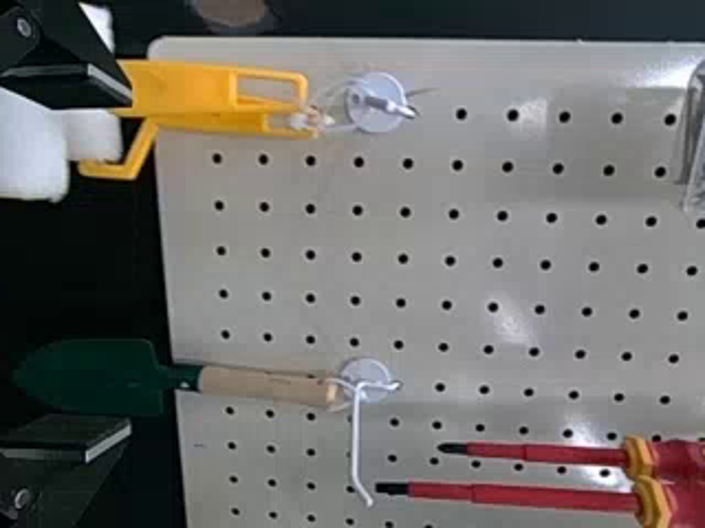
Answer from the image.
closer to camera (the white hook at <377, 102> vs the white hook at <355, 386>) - The white hook at <377, 102>
